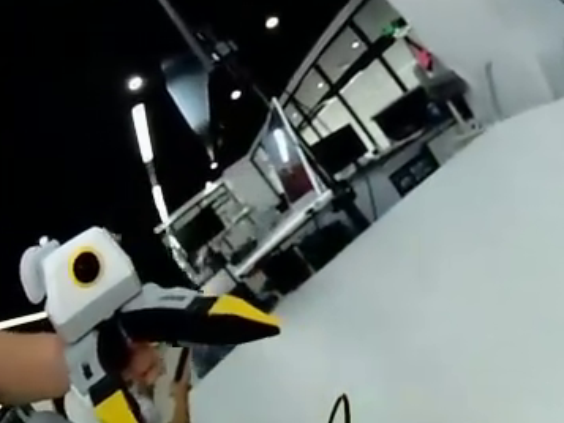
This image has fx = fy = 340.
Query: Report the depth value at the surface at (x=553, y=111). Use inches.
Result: 21.6 inches
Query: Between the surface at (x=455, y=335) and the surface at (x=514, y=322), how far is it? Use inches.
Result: 1.9 inches
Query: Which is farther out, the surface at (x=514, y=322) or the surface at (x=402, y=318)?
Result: The surface at (x=402, y=318)
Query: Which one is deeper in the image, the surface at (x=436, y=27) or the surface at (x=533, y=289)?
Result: The surface at (x=436, y=27)
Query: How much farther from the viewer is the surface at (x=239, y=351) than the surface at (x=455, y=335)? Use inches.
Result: 12.3 inches
